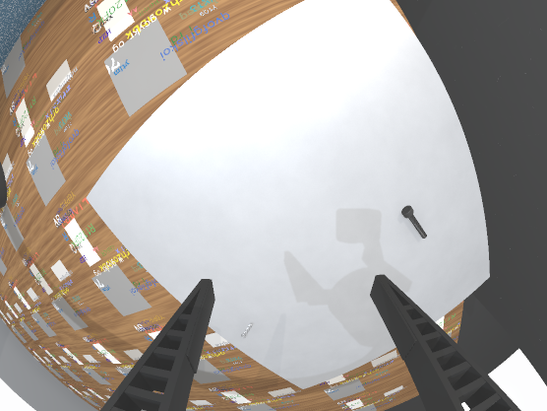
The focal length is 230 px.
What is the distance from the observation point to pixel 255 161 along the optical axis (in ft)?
0.596

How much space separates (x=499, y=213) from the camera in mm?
337

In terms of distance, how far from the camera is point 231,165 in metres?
0.182

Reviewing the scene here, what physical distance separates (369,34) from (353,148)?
0.333 feet

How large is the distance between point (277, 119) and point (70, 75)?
0.737 ft

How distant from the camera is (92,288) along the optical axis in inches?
9.14

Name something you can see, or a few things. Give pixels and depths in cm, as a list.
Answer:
- bolt (247,330): 23.8 cm

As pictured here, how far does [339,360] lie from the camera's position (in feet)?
0.891

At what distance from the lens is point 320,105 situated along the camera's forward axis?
168 millimetres

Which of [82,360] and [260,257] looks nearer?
[260,257]

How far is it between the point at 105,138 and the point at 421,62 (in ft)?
0.978

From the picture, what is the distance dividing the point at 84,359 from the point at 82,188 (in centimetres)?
43.6

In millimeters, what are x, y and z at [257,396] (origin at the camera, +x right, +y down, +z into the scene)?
(-27, 339, 314)

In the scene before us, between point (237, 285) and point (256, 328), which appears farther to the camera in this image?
point (256, 328)

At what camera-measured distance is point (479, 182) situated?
38.0 centimetres

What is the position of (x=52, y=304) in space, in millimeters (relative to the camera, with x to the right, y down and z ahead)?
(-395, 174, 253)

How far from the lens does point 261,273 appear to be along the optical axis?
0.711 feet

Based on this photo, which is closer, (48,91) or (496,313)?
(48,91)
